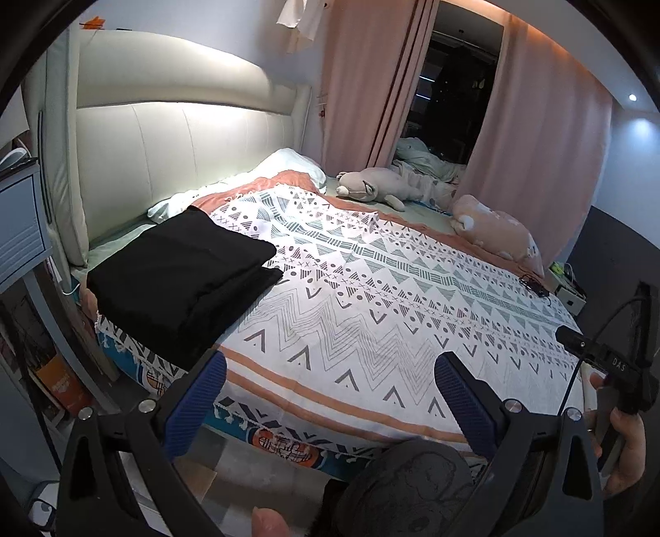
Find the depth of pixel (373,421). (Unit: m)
0.310 meters, roughly.

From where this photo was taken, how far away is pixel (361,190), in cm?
It's 130.6 centimeters away.

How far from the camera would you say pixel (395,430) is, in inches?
11.8 inches, roughly.

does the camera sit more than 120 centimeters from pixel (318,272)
No.

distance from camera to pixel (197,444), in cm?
Roughly 54.9 centimeters from the viewpoint.

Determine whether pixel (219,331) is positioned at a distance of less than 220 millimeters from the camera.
No.

